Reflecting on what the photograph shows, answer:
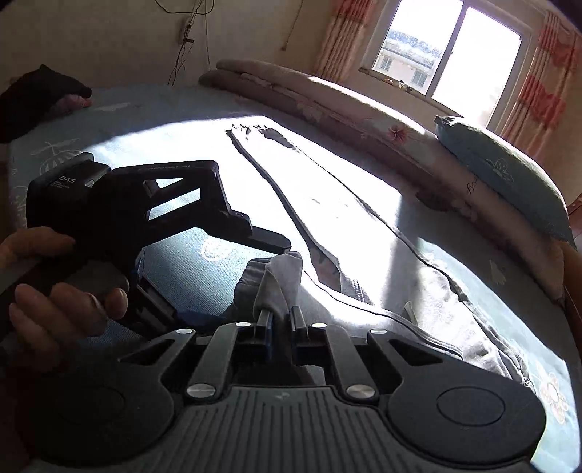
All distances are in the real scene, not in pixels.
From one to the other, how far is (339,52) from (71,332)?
2.715m

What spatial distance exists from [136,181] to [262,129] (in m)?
0.639

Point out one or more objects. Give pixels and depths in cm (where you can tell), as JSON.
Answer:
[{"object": "teal pillow", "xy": [501, 174], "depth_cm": 66.0}, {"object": "rolled floral quilt", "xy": [327, 98], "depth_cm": 96.0}, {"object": "window", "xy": [436, 54]}, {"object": "teal bed sheet", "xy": [108, 123], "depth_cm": 50.8}]

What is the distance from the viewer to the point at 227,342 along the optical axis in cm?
8.2

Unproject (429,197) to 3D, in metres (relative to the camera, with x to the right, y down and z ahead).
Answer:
(0.495, -0.183, 0.805)

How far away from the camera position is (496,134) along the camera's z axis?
1.592 meters

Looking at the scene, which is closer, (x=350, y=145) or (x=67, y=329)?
(x=67, y=329)

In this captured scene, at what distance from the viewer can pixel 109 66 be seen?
1034 mm

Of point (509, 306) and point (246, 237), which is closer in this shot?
point (246, 237)

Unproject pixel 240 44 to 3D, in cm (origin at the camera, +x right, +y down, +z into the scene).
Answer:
(-32.2, -162.0, 165.3)

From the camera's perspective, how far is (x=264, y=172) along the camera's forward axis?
503 millimetres

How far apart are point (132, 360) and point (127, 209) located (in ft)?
0.329

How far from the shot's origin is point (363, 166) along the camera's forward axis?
2.533 ft

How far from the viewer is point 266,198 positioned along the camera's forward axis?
44.0 centimetres

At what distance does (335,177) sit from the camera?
612mm

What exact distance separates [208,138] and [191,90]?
62.2 cm

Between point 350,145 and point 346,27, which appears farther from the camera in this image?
point 346,27

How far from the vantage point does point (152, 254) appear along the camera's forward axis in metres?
0.278
